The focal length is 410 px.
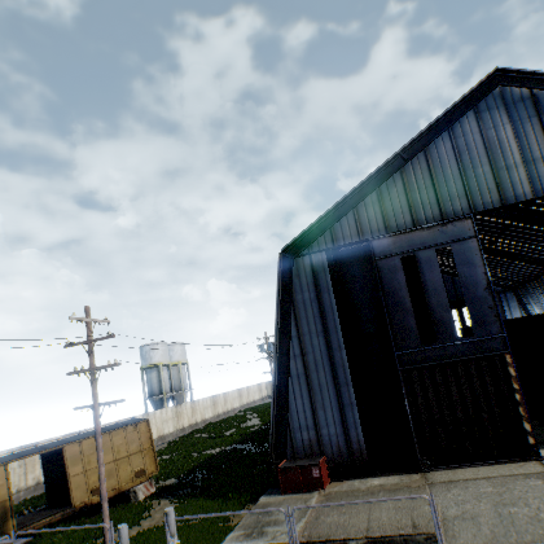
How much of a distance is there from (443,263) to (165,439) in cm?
4339

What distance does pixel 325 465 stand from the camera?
1807 centimetres

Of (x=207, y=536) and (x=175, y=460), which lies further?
(x=175, y=460)

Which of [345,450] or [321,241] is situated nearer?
[345,450]

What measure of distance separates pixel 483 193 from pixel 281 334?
11.4m

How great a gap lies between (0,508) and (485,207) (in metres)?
26.0

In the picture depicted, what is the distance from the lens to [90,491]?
845 inches

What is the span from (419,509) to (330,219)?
42.3 feet

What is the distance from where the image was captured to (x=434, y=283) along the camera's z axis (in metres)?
18.7

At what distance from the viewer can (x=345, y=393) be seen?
1902 cm

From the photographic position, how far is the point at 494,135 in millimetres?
19317

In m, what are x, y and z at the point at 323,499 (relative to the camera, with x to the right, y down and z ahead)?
(2.03, 9.06, 16.08)

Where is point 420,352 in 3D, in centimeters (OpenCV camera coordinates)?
(660, 364, 1832)

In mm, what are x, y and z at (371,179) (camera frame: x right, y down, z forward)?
(4823, -4453, 20397)

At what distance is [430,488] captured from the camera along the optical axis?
1517 centimetres

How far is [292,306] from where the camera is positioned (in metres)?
20.4

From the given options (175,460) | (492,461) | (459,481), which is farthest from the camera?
(175,460)

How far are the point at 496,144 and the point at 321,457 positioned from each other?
16.2 meters

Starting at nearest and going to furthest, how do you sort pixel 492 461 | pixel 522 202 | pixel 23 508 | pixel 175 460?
pixel 492 461 → pixel 522 202 → pixel 23 508 → pixel 175 460

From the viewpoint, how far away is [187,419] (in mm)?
51401

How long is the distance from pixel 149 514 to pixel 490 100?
1007 inches

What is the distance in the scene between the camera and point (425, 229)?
63.0 feet

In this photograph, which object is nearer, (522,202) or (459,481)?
(459,481)
